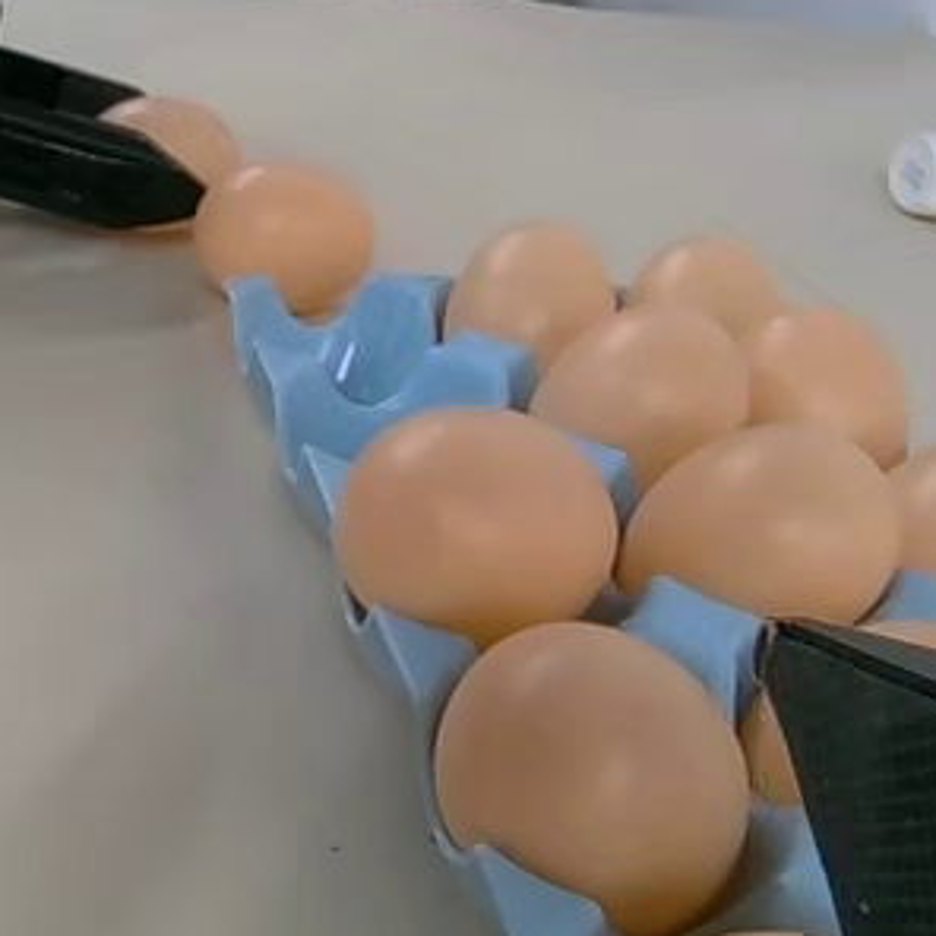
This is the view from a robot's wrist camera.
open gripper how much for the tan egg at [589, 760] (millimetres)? 43 mm.
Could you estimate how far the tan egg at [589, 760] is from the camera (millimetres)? 165 mm.
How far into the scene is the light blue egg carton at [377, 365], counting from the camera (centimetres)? 29.9 cm.
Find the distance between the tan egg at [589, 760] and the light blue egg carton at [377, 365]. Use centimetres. 15.3 cm.
